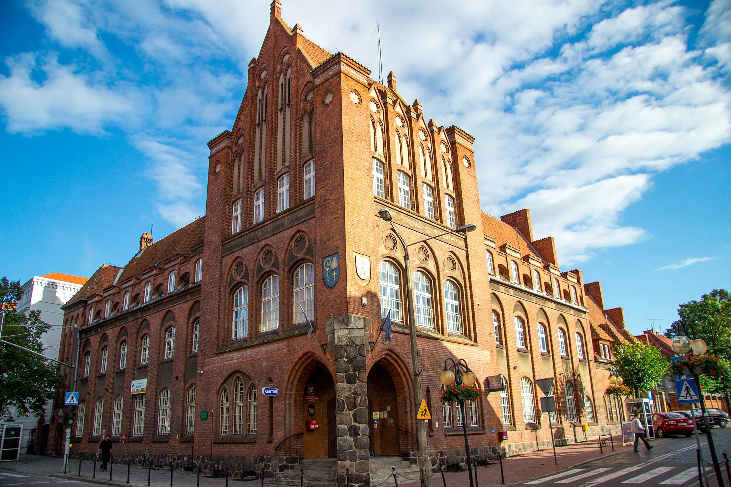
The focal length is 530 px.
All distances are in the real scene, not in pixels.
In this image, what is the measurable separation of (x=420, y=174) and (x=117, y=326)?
22.9 metres

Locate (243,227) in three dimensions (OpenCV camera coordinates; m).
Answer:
(-5.65, -0.73, 24.47)

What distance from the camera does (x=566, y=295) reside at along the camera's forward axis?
37.4 metres

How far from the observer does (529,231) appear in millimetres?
41031

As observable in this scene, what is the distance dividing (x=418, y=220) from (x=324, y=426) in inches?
367

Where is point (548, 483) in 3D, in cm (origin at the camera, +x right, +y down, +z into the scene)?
(524, 689, 1506)

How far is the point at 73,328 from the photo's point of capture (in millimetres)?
39938

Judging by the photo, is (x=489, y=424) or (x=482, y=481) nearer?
(x=482, y=481)

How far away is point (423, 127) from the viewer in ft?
83.5

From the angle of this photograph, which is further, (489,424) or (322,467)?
(489,424)

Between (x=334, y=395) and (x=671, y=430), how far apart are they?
22.3 m

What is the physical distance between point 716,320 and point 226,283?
47718 mm

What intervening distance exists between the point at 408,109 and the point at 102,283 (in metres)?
30.7

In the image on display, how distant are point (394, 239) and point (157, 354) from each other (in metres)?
16.8

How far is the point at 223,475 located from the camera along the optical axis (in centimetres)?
2133

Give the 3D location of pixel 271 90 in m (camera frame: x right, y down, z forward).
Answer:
(-4.49, -7.31, 25.12)

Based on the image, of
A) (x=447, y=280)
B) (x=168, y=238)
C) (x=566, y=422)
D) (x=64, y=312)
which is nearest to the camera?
(x=447, y=280)

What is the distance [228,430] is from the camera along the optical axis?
22312 millimetres

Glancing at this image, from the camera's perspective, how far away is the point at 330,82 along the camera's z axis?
2156 centimetres

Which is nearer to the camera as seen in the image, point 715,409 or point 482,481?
point 482,481

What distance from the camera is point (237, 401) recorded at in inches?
879

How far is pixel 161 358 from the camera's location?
29750 millimetres

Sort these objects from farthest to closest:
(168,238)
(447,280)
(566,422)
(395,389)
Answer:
(168,238), (566,422), (447,280), (395,389)
